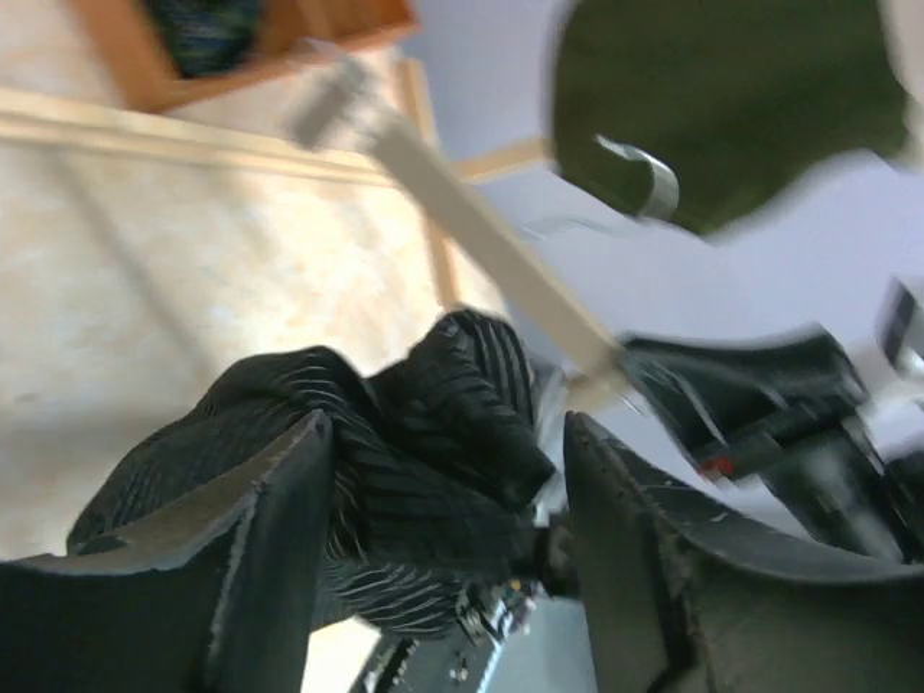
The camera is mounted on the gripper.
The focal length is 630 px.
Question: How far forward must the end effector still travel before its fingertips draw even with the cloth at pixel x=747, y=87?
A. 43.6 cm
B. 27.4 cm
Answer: B.

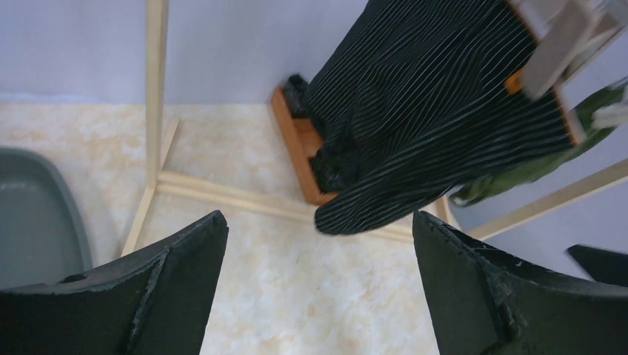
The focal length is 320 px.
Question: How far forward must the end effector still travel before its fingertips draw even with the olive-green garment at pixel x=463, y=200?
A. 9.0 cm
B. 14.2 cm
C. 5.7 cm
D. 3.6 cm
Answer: B.

